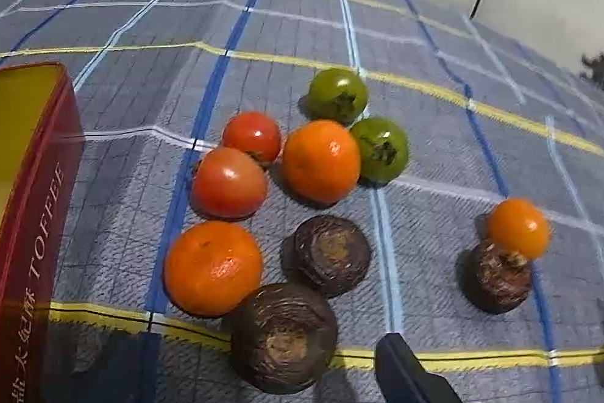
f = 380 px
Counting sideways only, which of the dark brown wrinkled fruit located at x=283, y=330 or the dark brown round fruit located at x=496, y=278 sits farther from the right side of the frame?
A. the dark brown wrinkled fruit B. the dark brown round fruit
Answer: A
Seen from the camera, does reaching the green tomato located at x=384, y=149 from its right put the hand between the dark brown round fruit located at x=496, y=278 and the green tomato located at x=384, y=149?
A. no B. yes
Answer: B
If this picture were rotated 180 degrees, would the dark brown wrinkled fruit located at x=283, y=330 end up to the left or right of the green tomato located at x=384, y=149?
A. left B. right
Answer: B
